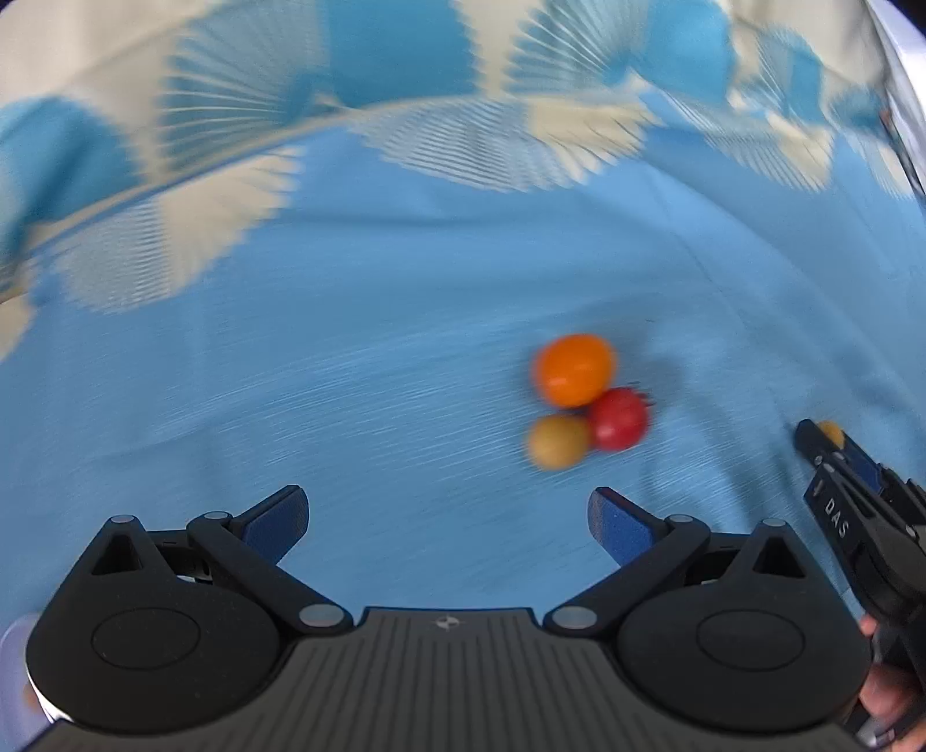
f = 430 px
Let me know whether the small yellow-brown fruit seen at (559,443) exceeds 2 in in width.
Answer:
No
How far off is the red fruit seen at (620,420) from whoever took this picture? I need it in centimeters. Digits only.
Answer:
18.1
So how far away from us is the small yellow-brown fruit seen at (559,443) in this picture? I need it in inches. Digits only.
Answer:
7.2
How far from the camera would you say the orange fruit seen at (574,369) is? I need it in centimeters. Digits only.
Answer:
18.5
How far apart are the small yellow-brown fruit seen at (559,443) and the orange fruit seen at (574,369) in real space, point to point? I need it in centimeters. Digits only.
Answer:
3.3
